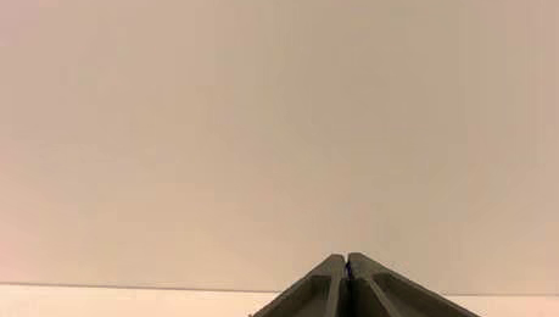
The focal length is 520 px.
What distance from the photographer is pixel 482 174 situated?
1.777 ft

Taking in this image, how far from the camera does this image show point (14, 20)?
524 mm

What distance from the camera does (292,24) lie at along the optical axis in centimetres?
49.8

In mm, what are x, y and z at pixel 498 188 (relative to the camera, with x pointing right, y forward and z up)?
(238, 546, -32)

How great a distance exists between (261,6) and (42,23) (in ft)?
0.704

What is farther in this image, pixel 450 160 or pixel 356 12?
pixel 450 160

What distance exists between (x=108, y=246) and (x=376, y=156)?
327 mm

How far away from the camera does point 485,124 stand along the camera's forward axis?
20.50 inches

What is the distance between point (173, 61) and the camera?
522 millimetres

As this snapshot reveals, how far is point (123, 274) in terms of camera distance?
0.625 m

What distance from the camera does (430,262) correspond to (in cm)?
58.7

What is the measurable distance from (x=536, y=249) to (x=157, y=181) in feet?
1.426

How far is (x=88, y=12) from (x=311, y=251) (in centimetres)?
33.7

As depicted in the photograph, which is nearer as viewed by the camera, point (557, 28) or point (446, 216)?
point (557, 28)

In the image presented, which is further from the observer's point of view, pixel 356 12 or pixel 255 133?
pixel 255 133

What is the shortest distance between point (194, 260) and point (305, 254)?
130 millimetres

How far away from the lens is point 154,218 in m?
0.593

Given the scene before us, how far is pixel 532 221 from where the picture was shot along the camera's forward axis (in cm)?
55.8

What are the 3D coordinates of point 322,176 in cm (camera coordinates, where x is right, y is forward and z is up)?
(4.6, 55.4, -1.9)

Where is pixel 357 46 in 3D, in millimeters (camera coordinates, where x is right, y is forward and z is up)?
(76, 501, 107)

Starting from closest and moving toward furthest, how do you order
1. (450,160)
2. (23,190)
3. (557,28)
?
(557,28), (450,160), (23,190)

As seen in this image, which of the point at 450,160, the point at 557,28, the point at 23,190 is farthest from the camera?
the point at 23,190

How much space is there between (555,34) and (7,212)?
61.4 cm
